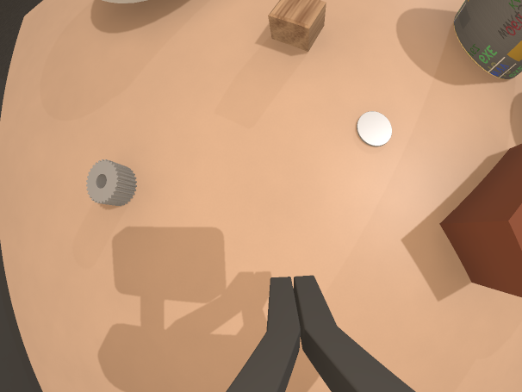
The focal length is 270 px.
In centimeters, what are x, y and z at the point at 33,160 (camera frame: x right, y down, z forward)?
(-19.6, -3.0, 17.5)

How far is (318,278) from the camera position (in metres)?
0.14

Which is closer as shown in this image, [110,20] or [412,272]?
[412,272]

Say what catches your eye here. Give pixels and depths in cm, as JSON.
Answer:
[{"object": "block", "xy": [500, 225], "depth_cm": 7.9}, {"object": "coin", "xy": [374, 129], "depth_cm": 14.0}, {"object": "gear", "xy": [115, 184], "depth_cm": 13.7}]

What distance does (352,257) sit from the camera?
0.14 meters

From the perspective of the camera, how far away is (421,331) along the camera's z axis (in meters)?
0.13

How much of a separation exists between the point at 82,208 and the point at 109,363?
11.2 centimetres

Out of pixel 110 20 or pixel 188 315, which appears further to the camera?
pixel 110 20

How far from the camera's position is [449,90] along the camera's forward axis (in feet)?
0.45

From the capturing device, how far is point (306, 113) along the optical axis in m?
0.15

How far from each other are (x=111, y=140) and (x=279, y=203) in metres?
0.12

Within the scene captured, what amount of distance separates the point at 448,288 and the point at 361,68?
142 millimetres

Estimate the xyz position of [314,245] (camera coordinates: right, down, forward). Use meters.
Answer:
(0.028, 0.026, 0.140)

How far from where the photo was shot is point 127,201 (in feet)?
0.52

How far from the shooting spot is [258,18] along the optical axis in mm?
160

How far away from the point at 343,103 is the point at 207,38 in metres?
0.10

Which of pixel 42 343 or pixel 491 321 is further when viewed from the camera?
pixel 42 343

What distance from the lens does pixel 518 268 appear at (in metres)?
0.08
